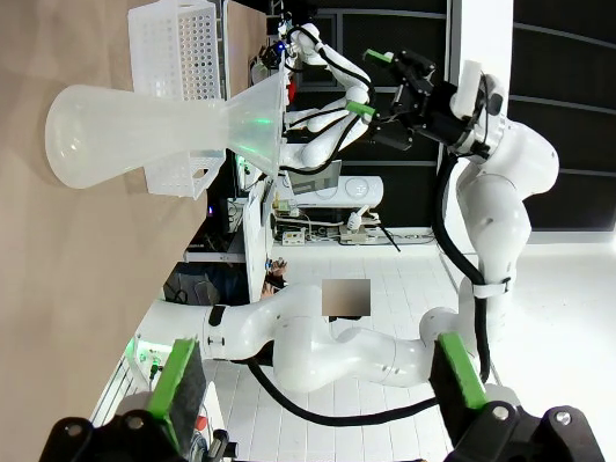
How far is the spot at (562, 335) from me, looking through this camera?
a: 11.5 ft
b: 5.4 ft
a
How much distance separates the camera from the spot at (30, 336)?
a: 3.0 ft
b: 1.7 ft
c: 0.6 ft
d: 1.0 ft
d
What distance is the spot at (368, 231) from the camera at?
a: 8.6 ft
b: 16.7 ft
b
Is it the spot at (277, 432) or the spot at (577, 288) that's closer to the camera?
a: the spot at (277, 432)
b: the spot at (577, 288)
a
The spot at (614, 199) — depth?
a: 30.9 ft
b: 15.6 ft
b
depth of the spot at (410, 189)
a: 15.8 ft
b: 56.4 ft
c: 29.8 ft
a
